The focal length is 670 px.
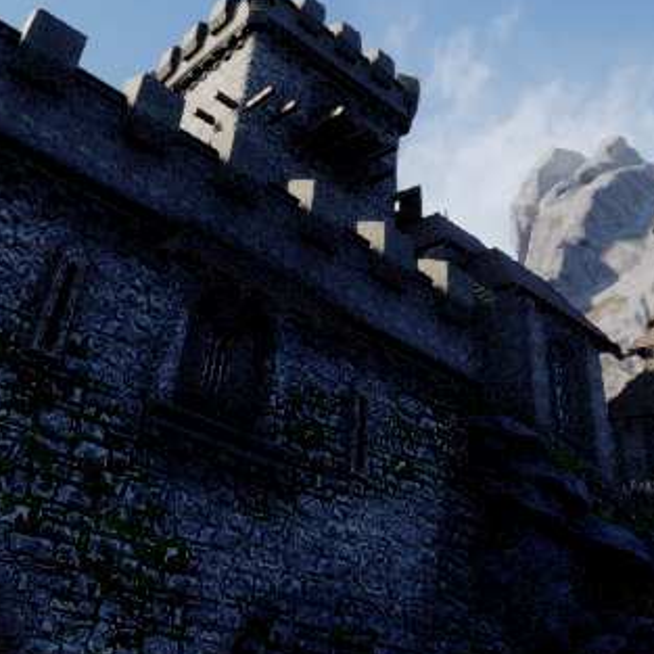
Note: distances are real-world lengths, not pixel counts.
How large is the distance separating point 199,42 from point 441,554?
25577 millimetres

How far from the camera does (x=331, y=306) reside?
19422 mm

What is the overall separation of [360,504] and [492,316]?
28.6 ft

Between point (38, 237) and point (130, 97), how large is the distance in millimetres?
4538

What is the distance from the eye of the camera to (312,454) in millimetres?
18285

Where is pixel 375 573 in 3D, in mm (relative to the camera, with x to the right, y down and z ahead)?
(1019, 6118, 18947)

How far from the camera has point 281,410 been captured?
17586 millimetres

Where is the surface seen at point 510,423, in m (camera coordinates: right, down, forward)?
(5.48, 2.76, 23.11)

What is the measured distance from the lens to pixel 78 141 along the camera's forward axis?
47.7ft

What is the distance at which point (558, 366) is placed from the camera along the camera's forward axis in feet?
94.7

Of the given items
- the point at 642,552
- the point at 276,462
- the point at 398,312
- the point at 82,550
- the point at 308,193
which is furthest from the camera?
the point at 642,552

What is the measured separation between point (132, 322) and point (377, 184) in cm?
2004

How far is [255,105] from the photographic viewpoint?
27.2 meters

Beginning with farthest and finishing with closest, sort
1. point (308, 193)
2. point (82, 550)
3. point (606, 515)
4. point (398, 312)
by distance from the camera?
point (606, 515), point (398, 312), point (308, 193), point (82, 550)

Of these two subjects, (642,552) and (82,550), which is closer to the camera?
(82,550)

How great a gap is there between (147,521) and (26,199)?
24.3ft

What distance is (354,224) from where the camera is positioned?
30.8 metres

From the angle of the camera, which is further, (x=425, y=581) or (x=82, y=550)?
(x=425, y=581)

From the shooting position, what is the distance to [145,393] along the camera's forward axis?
15.1 meters

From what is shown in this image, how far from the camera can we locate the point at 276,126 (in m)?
28.6

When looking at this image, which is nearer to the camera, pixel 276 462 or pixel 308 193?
pixel 276 462

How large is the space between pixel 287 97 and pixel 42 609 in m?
23.3

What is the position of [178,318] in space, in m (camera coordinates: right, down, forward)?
(-3.59, -0.22, 15.92)
